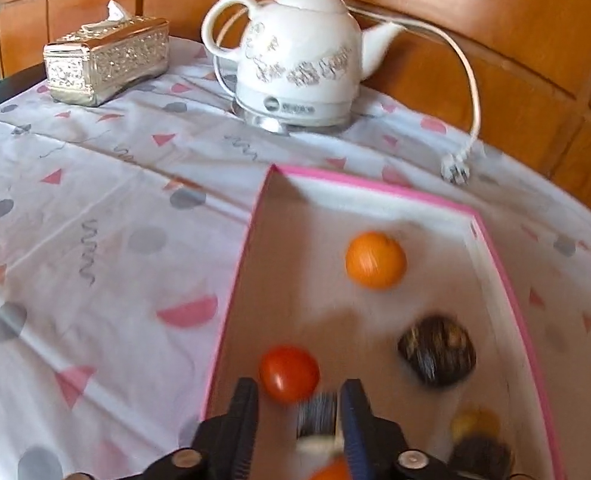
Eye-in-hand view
In this photo, of pixel [319, 321] and pixel [588, 287], the one closer to the camera is pixel [319, 321].
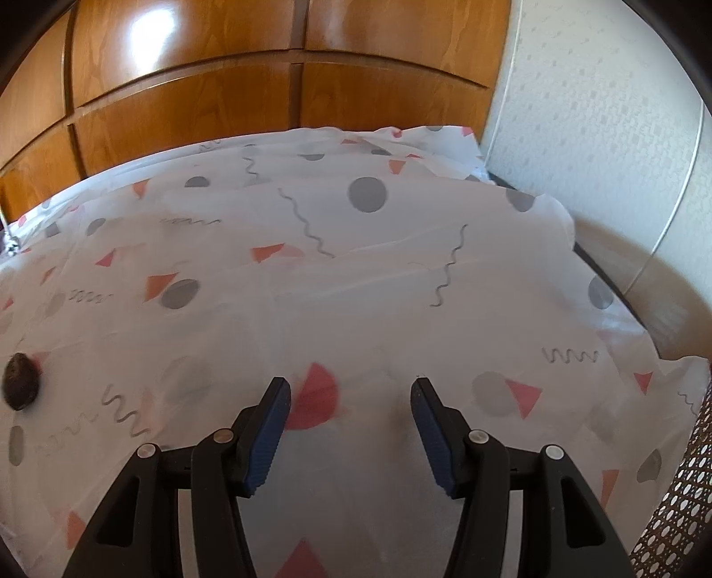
In this photo, of pixel [244, 225] and pixel [264, 469], the one closer to the camera is pixel [264, 469].
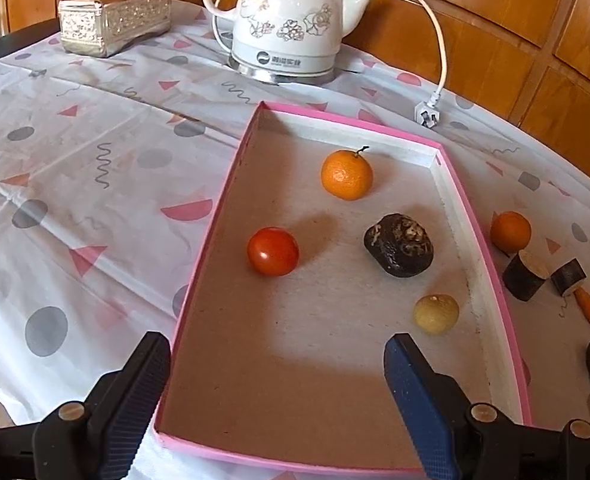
In this photo, of pixel [103, 46] and pixel [171, 234], the one closer to the camera is pixel [171, 234].
